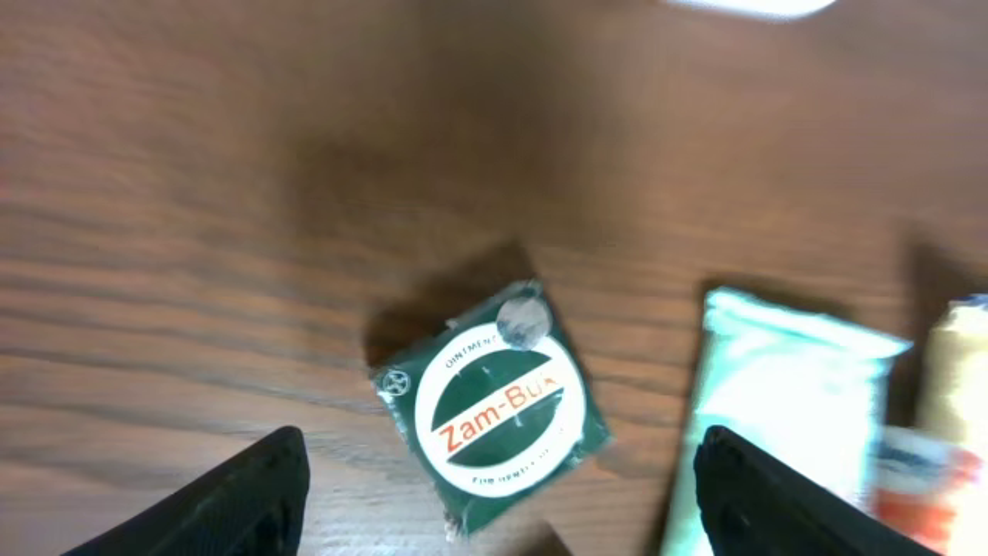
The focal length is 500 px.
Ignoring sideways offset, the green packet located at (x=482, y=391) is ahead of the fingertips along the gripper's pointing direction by 58 mm.
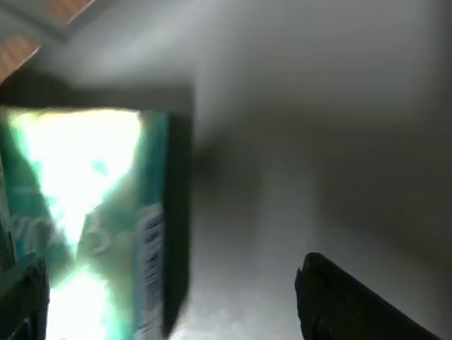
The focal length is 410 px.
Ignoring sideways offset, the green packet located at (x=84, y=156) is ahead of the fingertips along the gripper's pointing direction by 30 mm.
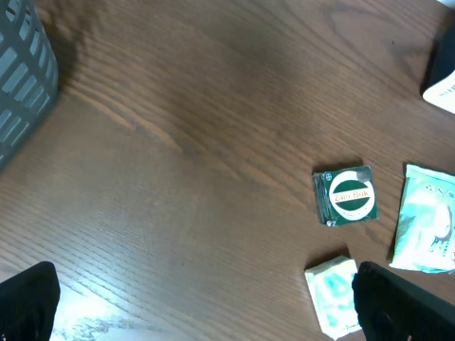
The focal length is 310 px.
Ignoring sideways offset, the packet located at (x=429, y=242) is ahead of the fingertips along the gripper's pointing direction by 211 mm.
